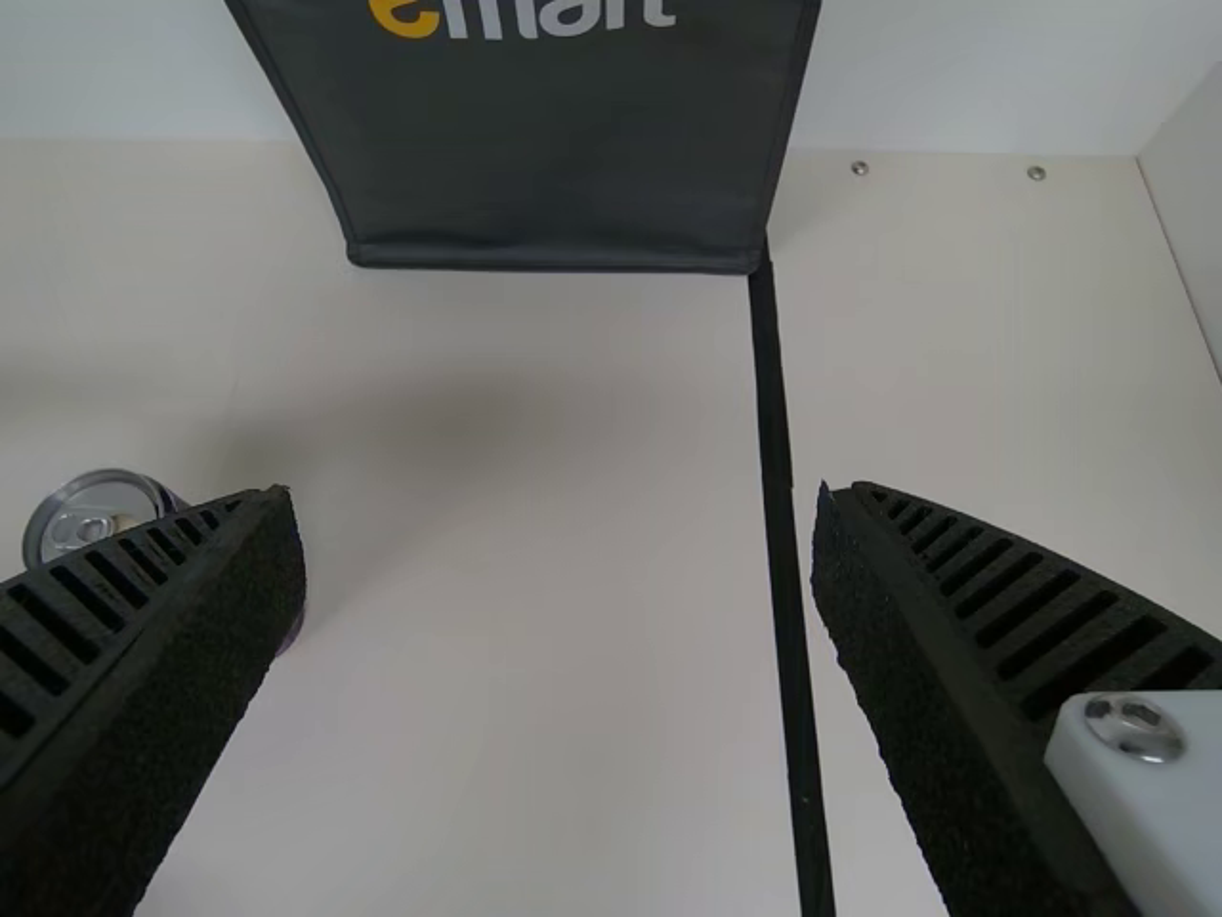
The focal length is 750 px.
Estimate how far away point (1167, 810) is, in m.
0.055
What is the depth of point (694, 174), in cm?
46.5
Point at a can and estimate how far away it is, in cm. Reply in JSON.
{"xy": [100, 505], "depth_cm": 30.0}
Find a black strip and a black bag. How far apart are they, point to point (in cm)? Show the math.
Black strip: at (766, 333), depth ~ 51.8 cm
Black bag: at (499, 134), depth ~ 43.3 cm
Difference in the image plane ~ 19.9 cm
Depth difference = 51.8 - 43.3 = 8.5 cm
Distance = sqrt(difference in the image plane**2 + depth difference**2) = sqrt(19.9**2 + 8.5**2) = 21.6 cm
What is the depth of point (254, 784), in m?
0.393
